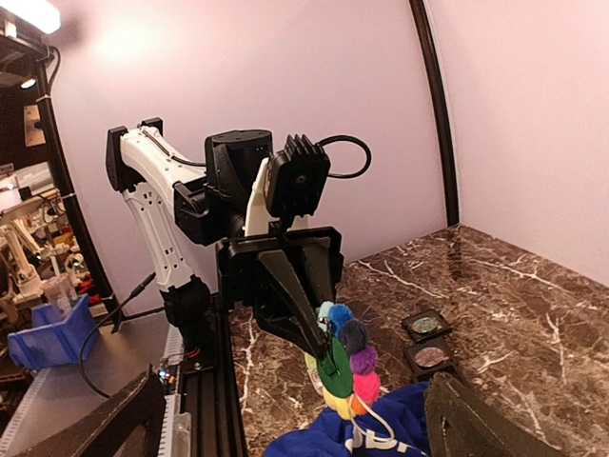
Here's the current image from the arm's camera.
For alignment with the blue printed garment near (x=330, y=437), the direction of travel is right.
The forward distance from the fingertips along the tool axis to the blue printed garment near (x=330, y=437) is 8 centimeters.
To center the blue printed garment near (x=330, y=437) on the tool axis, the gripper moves 3 centimeters to the right and 18 centimeters down.
